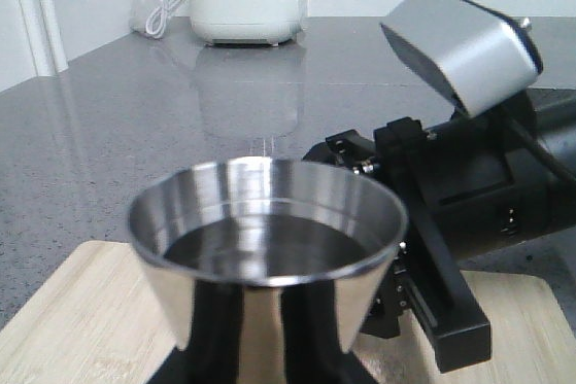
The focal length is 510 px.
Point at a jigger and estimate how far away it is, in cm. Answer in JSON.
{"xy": [267, 252], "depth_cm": 10.6}
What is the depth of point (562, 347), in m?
0.236
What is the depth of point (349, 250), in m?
0.098
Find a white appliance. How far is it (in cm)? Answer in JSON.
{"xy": [222, 21], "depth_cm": 89.3}
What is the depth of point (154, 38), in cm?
101.5
